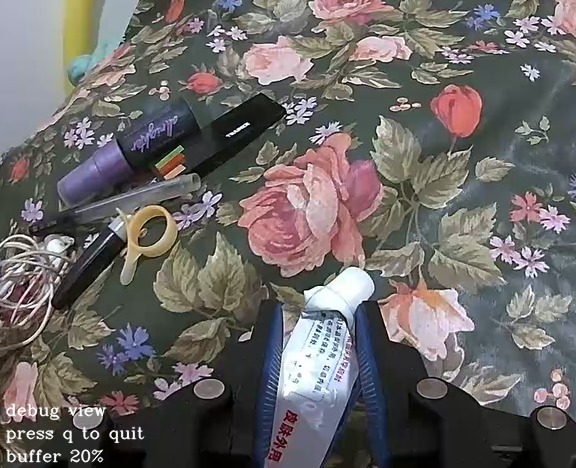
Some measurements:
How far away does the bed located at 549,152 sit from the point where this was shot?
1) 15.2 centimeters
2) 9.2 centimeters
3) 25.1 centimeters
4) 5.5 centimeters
1)
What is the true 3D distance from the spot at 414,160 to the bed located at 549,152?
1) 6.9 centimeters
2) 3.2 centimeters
1)
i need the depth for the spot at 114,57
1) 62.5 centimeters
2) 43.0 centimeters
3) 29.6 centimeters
3)
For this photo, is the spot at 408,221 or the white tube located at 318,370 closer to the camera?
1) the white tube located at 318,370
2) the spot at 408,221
1)
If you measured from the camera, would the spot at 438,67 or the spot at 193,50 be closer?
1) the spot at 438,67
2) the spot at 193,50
1)
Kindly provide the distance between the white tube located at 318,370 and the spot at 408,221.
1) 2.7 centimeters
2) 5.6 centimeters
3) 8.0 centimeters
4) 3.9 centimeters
3)
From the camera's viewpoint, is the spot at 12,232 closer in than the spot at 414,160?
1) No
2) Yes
1)
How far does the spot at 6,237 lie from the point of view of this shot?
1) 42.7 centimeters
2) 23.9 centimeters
2)
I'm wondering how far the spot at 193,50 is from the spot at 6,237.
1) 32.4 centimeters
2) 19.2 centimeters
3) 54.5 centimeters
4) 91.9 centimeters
2)
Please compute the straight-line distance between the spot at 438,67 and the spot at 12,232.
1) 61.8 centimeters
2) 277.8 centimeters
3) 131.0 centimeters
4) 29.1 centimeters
4)
